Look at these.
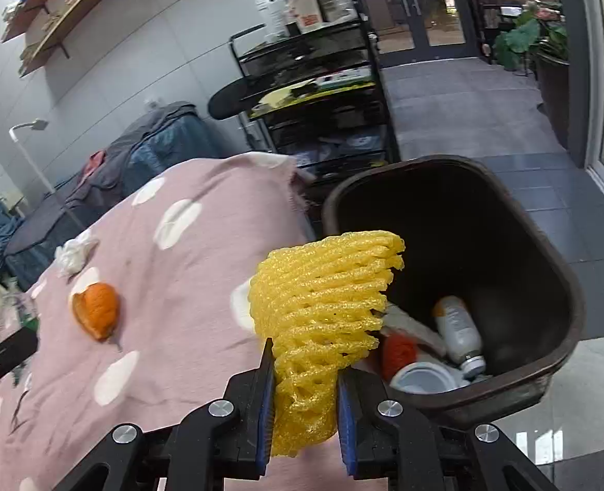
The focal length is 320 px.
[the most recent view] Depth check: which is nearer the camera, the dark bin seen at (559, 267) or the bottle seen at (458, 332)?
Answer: dark bin
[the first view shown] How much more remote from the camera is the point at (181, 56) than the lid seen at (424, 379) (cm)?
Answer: 81.8
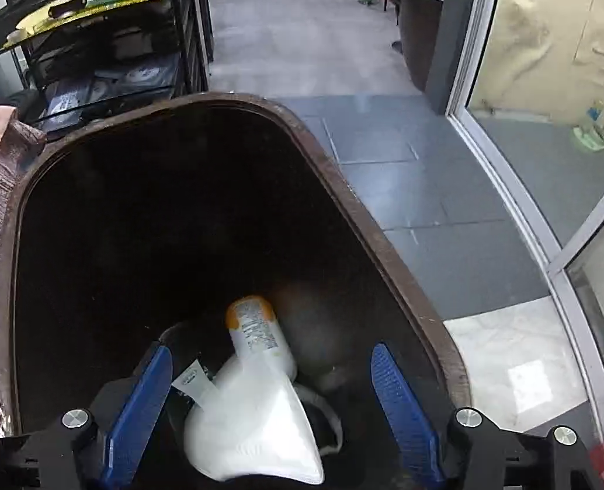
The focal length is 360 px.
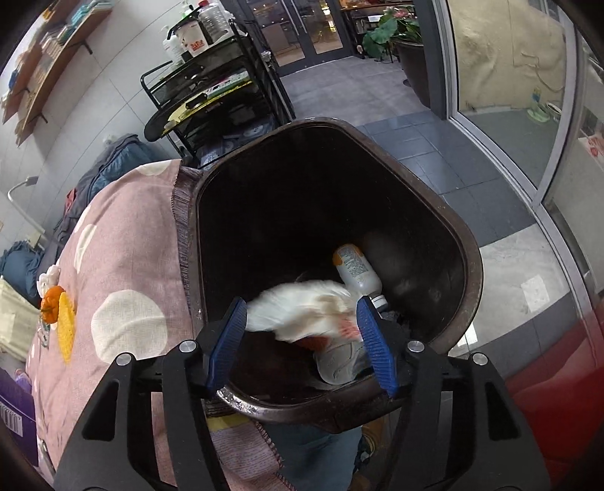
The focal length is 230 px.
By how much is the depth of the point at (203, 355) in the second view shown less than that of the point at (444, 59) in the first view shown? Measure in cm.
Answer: 293.1
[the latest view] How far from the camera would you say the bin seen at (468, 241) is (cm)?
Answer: 12.3
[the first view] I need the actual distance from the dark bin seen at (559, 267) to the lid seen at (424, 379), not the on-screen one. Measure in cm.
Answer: 24.0
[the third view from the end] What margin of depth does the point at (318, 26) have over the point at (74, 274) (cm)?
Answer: 23.7
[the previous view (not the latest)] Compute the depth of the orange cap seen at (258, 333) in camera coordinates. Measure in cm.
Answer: 39.8
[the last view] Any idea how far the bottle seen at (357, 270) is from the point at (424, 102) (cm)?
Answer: 178.6
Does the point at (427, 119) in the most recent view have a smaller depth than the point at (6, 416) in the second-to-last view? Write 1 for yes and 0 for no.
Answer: 0
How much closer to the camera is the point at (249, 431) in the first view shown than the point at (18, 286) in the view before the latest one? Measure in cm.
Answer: 8.3
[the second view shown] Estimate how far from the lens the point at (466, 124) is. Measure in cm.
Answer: 131.0
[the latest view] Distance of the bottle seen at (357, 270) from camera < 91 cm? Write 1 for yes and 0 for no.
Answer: 1
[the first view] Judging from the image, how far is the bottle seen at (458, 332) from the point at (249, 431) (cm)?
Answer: 46.9
